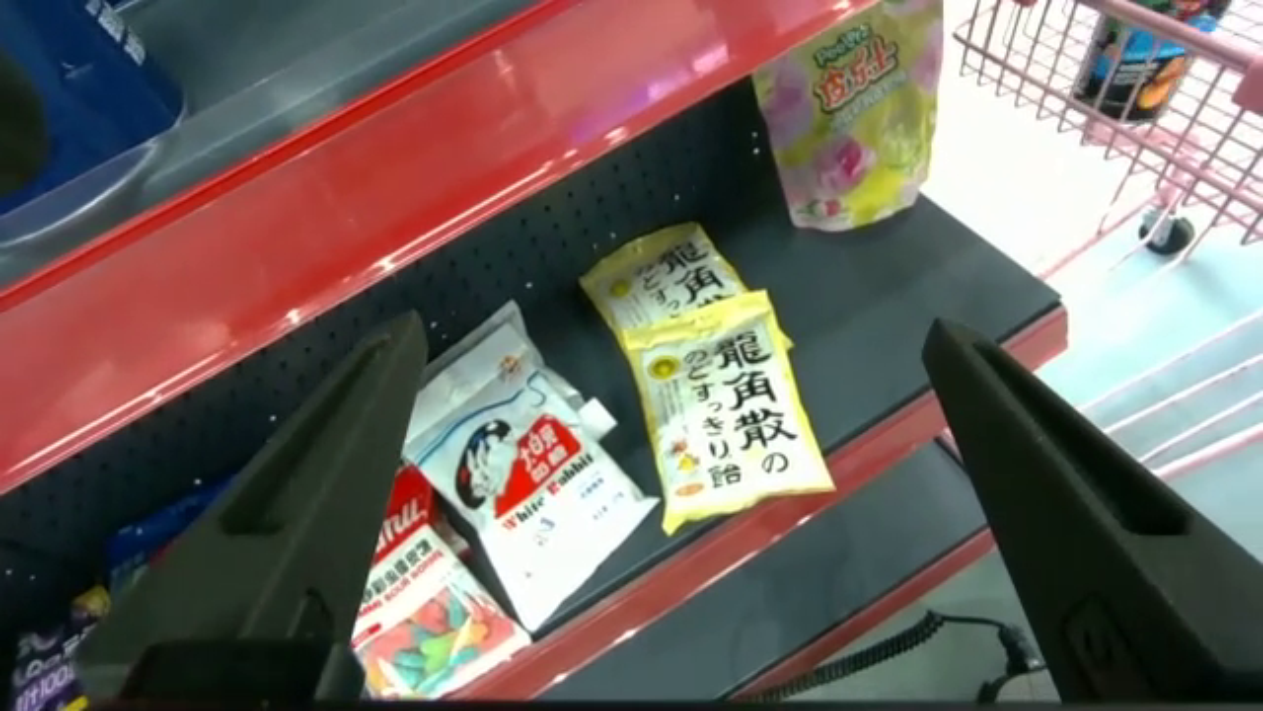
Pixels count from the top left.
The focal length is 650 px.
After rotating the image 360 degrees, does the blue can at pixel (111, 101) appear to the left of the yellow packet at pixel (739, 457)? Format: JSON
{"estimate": "yes"}

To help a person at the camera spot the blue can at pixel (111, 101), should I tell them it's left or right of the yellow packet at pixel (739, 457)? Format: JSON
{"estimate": "left"}

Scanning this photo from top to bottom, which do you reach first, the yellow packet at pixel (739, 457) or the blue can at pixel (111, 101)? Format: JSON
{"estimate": "the blue can"}

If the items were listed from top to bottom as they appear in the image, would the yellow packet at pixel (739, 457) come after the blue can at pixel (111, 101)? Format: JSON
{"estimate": "yes"}

